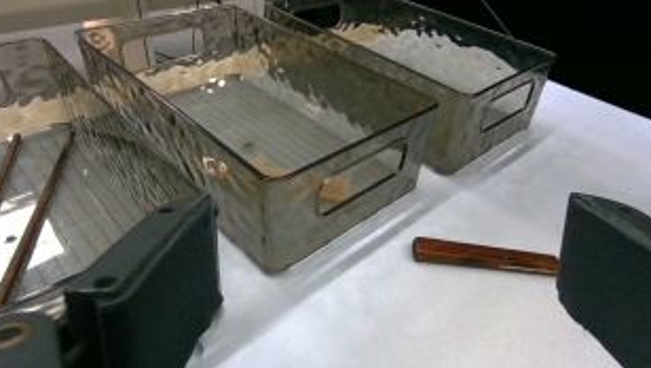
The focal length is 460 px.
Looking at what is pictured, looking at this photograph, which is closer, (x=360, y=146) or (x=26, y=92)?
(x=360, y=146)

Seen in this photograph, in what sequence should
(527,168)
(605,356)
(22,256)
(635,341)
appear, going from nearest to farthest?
(635,341) < (605,356) < (22,256) < (527,168)

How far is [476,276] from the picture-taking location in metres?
0.297

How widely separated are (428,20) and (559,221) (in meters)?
0.279

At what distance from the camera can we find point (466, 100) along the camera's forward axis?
13.35 inches

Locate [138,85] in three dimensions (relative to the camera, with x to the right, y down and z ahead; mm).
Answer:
(-127, -67, 321)

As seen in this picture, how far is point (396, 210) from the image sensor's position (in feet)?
1.134

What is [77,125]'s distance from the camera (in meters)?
0.383

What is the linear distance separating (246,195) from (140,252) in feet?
0.622

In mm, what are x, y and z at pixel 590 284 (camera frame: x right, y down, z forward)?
(49, 19, 82)

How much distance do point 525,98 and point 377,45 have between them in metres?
0.219

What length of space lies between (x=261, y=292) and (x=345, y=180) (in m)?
0.124

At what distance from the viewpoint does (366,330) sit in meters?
0.260

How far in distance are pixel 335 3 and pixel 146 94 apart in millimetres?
308

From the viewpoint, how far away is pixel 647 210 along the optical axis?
36.5cm

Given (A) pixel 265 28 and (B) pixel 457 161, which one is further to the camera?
(A) pixel 265 28

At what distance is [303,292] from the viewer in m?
0.279

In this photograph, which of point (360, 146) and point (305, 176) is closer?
point (305, 176)

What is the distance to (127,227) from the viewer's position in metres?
0.311

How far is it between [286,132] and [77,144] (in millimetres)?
170

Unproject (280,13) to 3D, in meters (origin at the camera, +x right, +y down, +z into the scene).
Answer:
(-0.046, -0.174, 0.473)

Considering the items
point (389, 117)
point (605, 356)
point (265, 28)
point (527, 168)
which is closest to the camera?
point (605, 356)

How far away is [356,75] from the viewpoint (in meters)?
0.374
